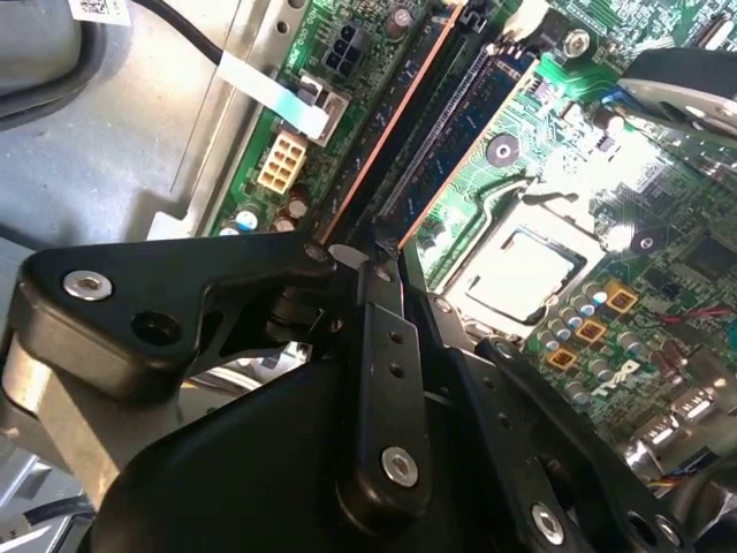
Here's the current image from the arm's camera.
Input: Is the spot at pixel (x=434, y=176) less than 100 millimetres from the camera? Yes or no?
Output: No.
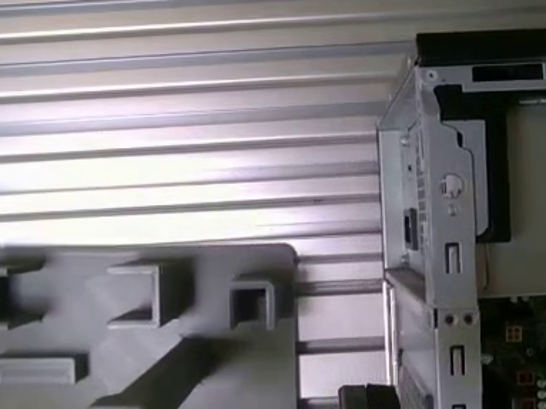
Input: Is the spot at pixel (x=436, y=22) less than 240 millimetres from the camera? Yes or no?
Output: No.
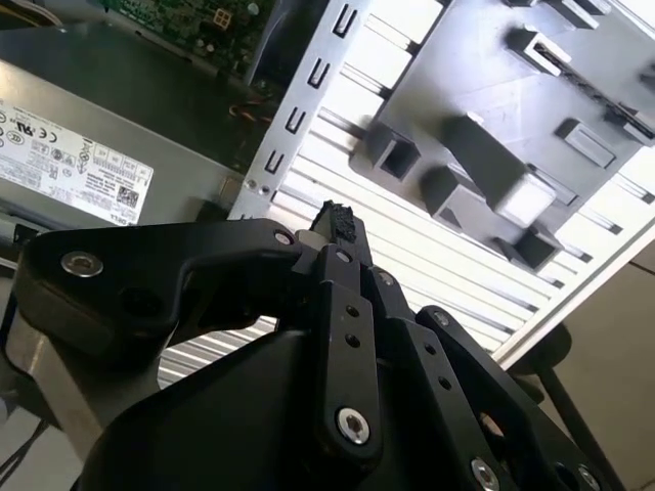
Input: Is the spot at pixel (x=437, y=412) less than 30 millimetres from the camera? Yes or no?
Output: No.
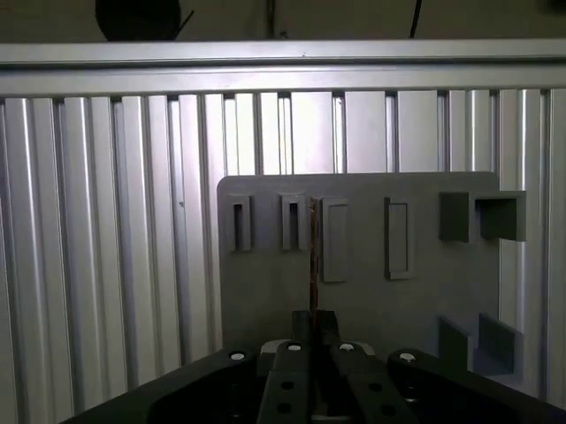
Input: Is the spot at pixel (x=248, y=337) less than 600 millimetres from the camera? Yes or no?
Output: Yes.
